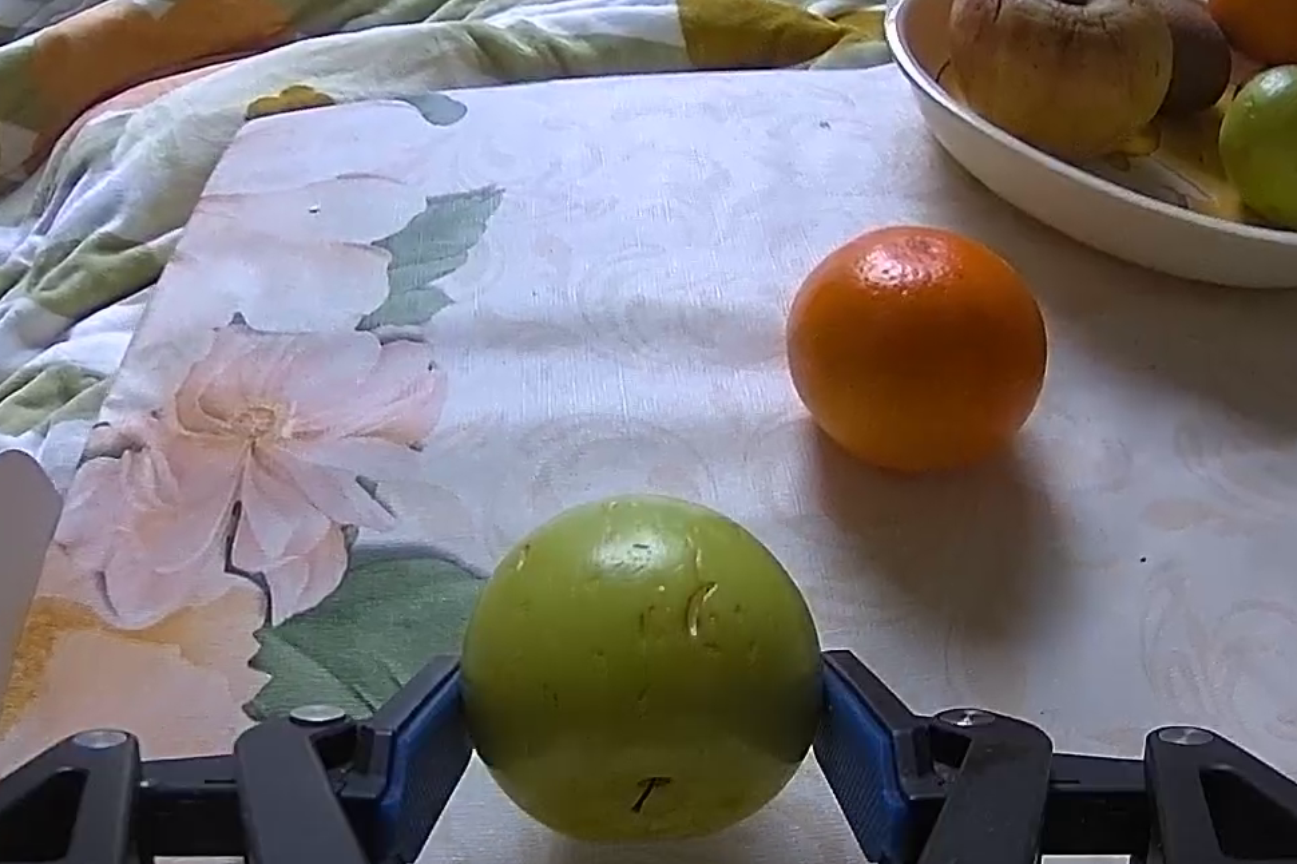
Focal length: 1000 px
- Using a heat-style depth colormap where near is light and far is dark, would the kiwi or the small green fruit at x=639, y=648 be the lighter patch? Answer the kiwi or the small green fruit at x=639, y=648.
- the small green fruit
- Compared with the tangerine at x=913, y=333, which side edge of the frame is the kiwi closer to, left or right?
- right
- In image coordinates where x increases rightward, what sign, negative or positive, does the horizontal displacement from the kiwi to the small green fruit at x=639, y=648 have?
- negative
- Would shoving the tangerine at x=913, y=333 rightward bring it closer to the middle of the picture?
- no
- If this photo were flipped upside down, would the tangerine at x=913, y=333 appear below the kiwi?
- no
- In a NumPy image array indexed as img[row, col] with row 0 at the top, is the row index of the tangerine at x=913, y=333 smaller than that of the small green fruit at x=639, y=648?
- yes
